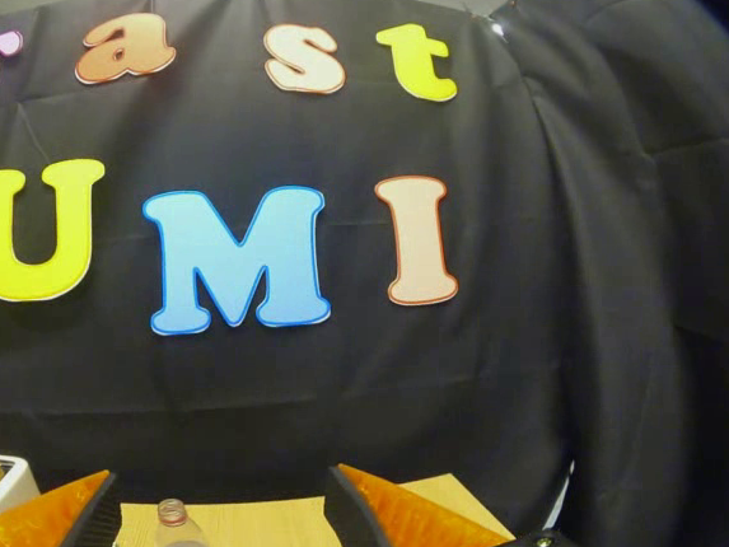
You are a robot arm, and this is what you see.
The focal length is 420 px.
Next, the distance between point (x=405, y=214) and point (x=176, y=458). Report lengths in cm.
70.8 centimeters.
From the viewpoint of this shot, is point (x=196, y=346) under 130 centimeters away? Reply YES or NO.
YES.
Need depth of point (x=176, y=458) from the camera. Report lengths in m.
0.630 meters.
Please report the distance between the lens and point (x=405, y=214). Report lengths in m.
0.840 meters.
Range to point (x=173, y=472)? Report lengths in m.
0.625 meters.
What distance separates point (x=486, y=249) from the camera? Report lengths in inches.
35.3 inches.
